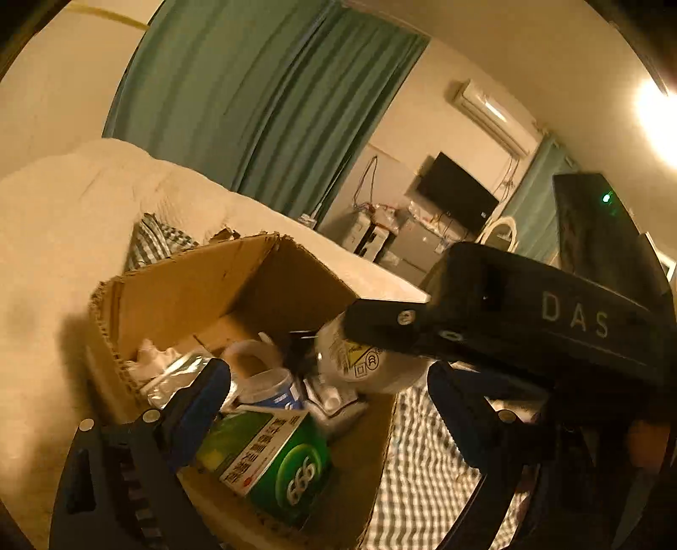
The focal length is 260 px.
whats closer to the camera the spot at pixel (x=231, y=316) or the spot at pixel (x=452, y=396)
the spot at pixel (x=452, y=396)
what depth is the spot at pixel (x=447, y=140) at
about 182.6 cm
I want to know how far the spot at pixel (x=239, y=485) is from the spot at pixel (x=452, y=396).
about 13.1 cm
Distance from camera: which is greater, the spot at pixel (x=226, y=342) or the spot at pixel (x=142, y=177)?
the spot at pixel (x=142, y=177)
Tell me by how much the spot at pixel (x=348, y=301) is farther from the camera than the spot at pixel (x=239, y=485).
about 21.2 cm
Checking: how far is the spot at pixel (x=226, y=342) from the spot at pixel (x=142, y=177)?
about 47.1 cm
